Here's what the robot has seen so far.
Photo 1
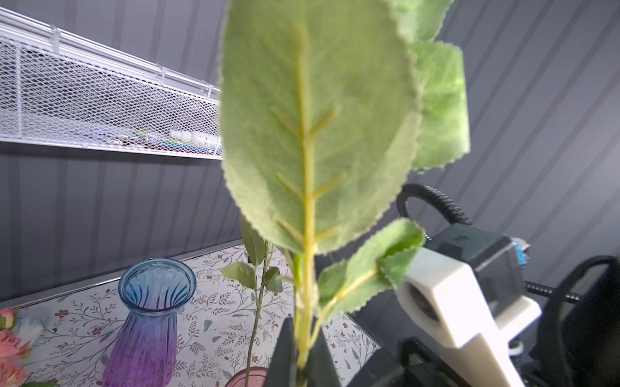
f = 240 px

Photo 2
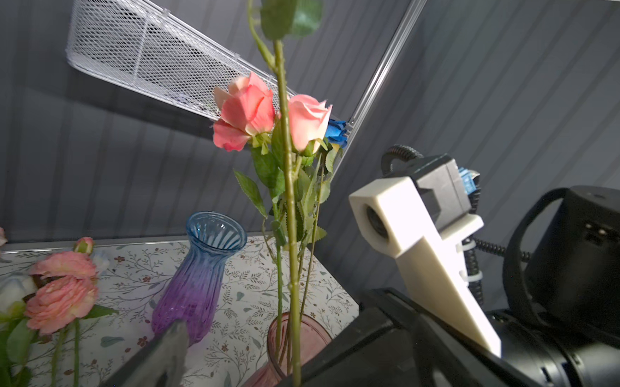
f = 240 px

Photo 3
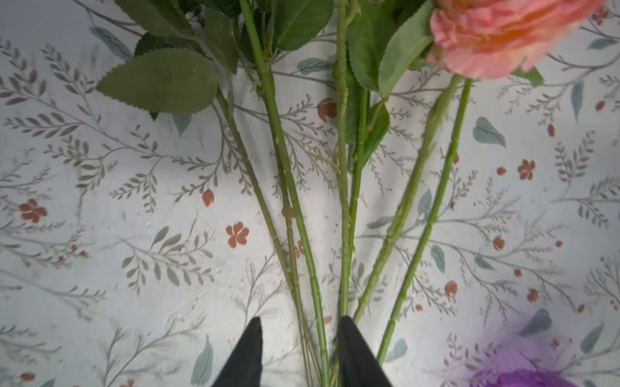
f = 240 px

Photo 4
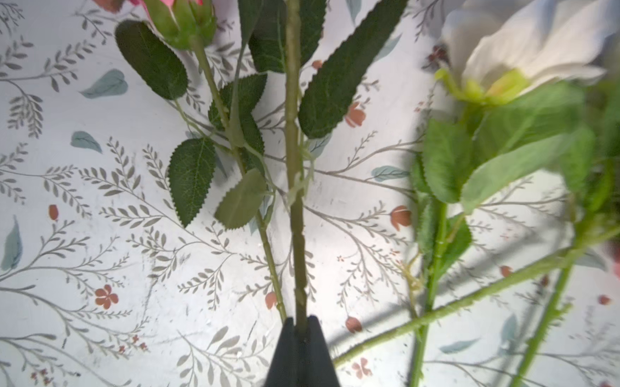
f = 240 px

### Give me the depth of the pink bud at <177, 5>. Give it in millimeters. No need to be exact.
about 126 mm

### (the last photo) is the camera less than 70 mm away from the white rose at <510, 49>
no

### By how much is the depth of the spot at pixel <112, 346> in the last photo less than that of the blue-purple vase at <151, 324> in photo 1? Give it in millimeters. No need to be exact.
181 mm

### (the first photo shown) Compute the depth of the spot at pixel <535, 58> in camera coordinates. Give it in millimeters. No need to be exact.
about 554 mm

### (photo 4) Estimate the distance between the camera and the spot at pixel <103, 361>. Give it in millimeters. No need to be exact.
about 146 mm

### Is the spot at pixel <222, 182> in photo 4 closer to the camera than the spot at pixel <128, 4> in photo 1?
yes

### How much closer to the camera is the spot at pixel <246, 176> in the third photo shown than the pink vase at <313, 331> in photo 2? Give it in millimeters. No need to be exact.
161 mm

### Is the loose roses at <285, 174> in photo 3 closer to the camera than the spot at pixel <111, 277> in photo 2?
yes

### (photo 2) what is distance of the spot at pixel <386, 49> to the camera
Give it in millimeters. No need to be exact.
about 842 mm

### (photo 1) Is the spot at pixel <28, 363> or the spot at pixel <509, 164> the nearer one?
the spot at pixel <28, 363>

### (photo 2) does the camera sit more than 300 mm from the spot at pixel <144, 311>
yes

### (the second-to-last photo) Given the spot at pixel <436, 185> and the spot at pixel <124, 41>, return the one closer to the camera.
the spot at pixel <124, 41>

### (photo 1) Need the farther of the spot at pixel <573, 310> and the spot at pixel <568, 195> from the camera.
the spot at pixel <568, 195>

